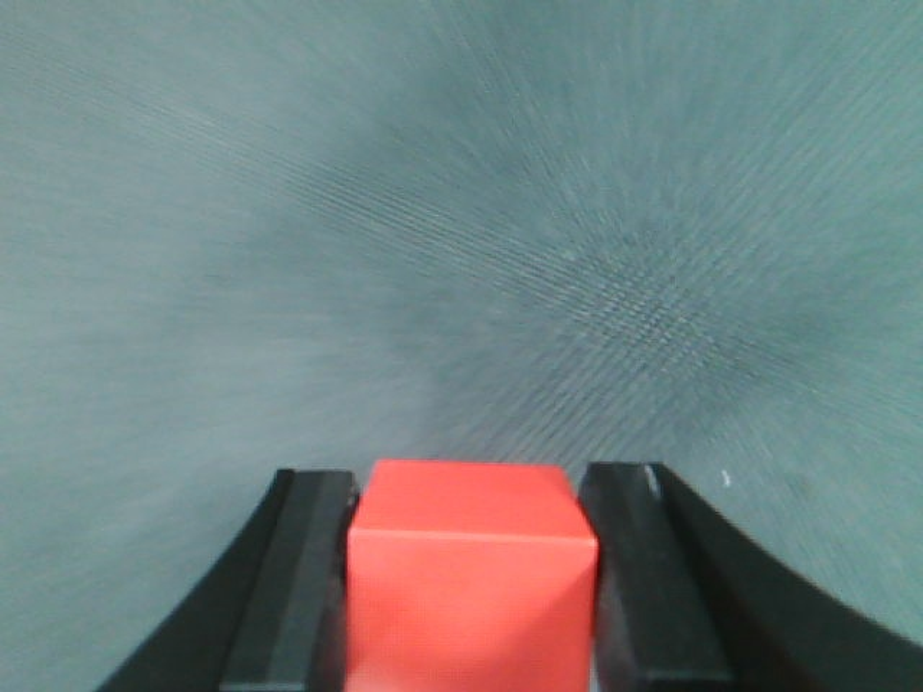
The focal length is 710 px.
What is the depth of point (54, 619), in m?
0.15
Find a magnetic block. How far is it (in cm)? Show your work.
Location: (472, 555)
Opposite edges: (347, 575), (594, 578)
Apparent span = sqrt((594 - 347)^2 + (578 - 575)^2) = 247 px
Actual span ≈ 3.3 cm
Depth = focal length * actual span / apparent span = 710 * 3.3 / 247 = 9.5 cm
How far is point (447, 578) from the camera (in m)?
0.10
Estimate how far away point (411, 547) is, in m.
0.10
